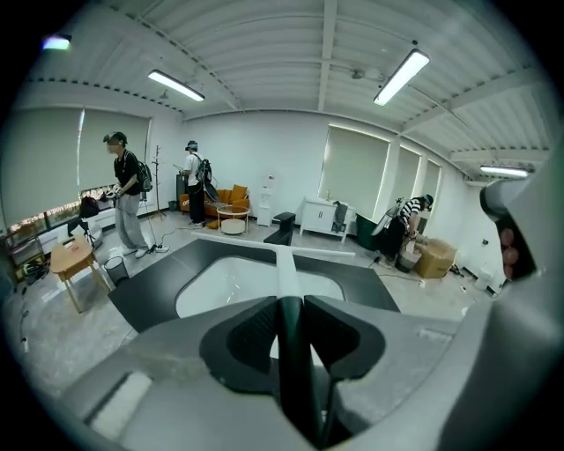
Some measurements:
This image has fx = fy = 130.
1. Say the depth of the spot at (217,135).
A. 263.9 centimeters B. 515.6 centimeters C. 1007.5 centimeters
A
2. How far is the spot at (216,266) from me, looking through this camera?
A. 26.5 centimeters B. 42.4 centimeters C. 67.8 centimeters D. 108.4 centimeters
B
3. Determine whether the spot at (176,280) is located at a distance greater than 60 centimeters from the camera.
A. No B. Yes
A
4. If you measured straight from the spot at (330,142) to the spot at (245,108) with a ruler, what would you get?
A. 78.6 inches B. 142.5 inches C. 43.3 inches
A
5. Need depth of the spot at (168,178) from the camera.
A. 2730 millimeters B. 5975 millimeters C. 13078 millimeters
A
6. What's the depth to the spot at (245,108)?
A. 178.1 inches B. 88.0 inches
B
